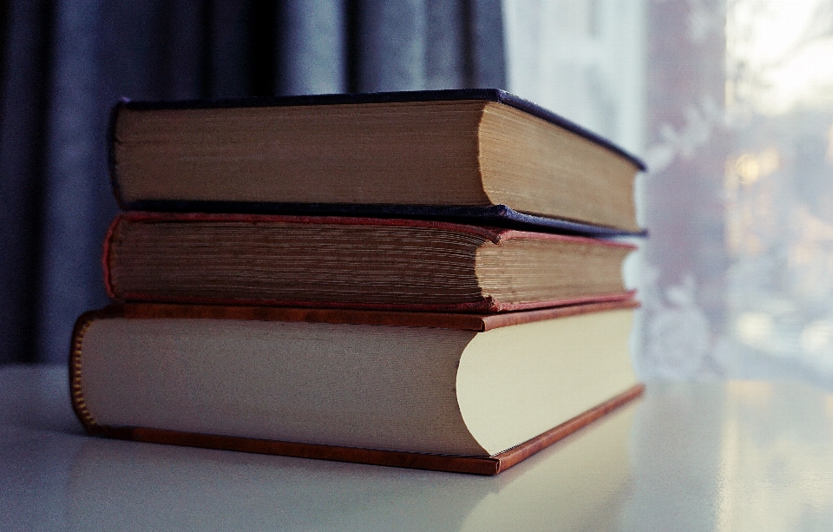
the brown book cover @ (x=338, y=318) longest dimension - 208 mm
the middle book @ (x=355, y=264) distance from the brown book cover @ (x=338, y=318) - 20 mm
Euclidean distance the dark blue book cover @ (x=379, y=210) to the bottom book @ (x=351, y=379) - 61 mm
